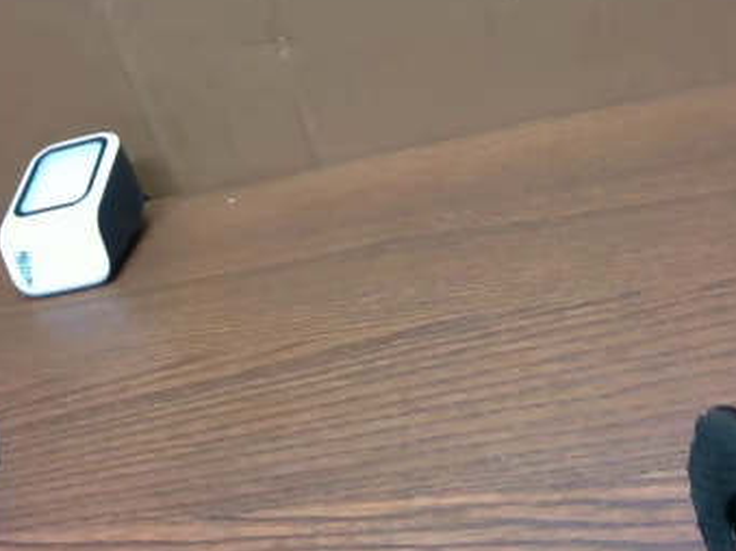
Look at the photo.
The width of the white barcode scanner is 118mm.
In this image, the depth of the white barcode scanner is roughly 547mm.
